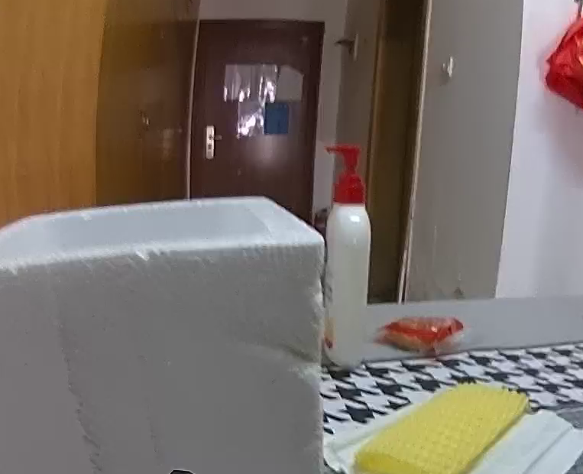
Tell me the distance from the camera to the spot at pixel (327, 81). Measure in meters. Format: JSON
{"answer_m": 3.9}
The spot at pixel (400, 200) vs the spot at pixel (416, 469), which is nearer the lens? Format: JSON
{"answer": "spot at pixel (416, 469)"}
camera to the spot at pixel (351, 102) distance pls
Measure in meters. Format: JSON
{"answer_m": 3.5}
